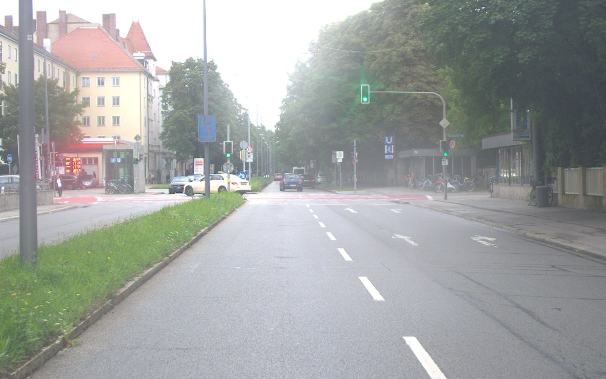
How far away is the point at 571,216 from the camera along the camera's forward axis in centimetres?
3388

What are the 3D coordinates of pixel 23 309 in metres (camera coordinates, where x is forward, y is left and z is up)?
(8.51, 2.12, -0.91)

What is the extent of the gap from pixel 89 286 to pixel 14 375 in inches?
143

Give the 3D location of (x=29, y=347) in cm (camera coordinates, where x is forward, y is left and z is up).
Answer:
(830, 202, -116)

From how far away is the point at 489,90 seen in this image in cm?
3362

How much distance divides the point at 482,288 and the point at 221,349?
5.95 metres

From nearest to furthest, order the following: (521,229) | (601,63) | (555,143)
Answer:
(521,229) < (601,63) < (555,143)

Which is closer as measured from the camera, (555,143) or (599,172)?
(599,172)

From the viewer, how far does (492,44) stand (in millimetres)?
30113

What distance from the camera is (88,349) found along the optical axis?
31.3ft

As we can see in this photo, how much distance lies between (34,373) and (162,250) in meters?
9.20

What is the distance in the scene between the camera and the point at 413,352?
943cm

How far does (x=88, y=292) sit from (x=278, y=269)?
657cm

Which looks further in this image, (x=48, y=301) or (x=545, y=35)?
(x=545, y=35)

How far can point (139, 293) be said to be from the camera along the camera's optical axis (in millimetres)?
13571

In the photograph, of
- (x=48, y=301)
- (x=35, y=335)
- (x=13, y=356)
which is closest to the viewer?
(x=13, y=356)

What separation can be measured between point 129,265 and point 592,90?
1047 inches

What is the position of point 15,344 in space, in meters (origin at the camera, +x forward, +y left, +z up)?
(7.91, 2.02, -1.09)

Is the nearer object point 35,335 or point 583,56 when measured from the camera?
point 35,335

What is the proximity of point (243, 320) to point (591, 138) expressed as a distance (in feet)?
93.1

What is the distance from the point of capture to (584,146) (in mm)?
38108

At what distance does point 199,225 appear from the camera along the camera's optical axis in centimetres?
2439

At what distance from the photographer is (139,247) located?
642 inches
